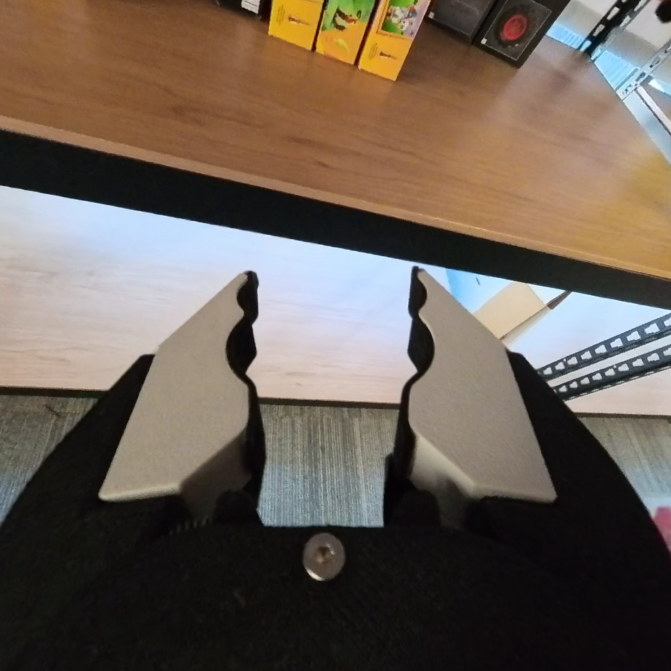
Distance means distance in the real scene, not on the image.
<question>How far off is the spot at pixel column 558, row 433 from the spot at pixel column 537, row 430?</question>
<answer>4 mm</answer>
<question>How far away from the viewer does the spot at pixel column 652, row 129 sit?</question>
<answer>728 mm</answer>
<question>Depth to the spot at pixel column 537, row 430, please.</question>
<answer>73 mm</answer>
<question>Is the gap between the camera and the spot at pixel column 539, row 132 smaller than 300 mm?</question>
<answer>no</answer>
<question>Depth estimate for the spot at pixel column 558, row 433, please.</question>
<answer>73 mm</answer>
